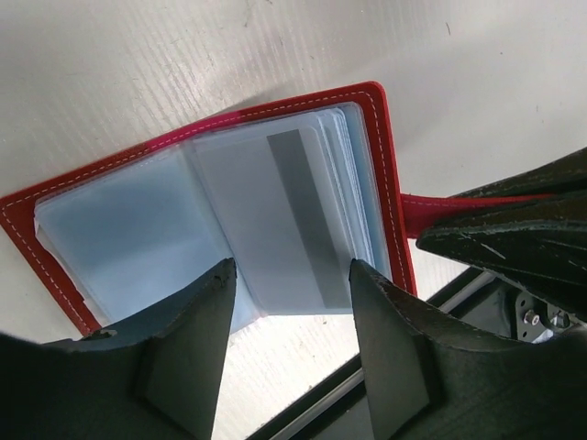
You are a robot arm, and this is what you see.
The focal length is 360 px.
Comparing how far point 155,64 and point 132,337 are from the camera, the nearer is point 132,337.
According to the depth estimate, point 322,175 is 13.5 cm from the camera.
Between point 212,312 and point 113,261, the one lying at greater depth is point 113,261.
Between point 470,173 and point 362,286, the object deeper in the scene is point 470,173.
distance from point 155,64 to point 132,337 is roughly 11.0 cm
